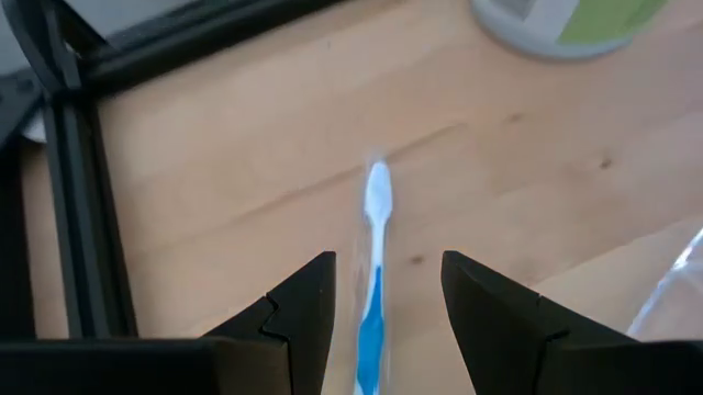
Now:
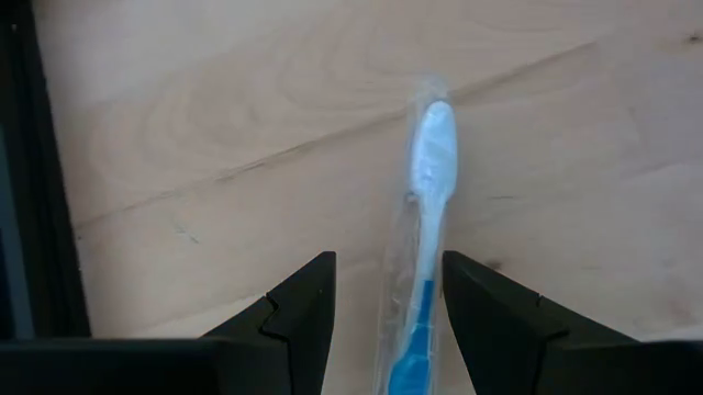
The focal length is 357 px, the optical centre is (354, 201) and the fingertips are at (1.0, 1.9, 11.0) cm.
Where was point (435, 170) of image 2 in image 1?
[378, 203]
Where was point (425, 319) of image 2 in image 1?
[378, 289]
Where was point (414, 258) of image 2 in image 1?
[369, 256]
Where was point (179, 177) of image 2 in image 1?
[203, 221]
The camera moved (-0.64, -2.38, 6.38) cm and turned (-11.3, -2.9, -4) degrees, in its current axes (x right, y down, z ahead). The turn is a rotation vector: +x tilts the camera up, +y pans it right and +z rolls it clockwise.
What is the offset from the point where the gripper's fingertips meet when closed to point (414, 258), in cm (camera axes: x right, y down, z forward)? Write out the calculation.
Same point in image 1: (369, 256)
Lens distortion: small
Corrected for the turn = (369, 256) rotated by (11.3, 2.9, 4) degrees = (386, 187)
Shift in y = 187 − 258 = -71 px
Pixels from centre = 187 − 201 = -14 px
Depth = (focal length × move down − pixels from centre × move ahead) / shift = (357 × (-2.38) − (-14) × 6.38) / (-71) = (-849.66 − (-89.32)) / (-71) = -760.34 / (-71) = 10.7 cm
Right of the camera = (x − centre x) × depth / focal length = (414 − 354) × 10.7 / 357 = 1.8 cm
Down from the camera = (y − centre y) × depth / focal length = (258 − 201) × 10.7 / 357 = 1.7 cm
From the fingertips = (right, down, depth) − fingertips = (1.8, 1.7, 10.7) − (1.0, 1.9, 11.0) = (0.8, -0.2, -0.3) cm
Between the fingers? yes
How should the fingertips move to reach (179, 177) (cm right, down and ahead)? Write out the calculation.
Same point in image 1: (203, 221)
Lens distortion: small
Corrected for the turn = (203, 221) rotated by (11.3, 2.9, 4) degrees = (224, 141)
Shift in x = 224 − 179 = 45 px
Pixels from centre = 224 − 354 = -130 px
Depth = (focal length × move right − pixels from centre × move ahead) / shift = (357 × (-0.64) − (-130) × 6.38) / 45 = (-228.48 − (-829.4)) / 45 = 600.92 / 45 = 13.4 cm
Right of the camera = (x − centre x) × depth / focal length = (179 − 354) × 13.4 / 357 = -6.6 cm
Down from the camera = (y − centre y) × depth / focal length = (177 − 201) × 13.4 / 357 = -0.9 cm
From the fingertips = (right, down, depth) − fingertips = (-6.6, -0.9, 13.4) − (1.0, 1.9, 11.0) = (-7.6, -2.8, 2.4) cm
Between the fingers? no
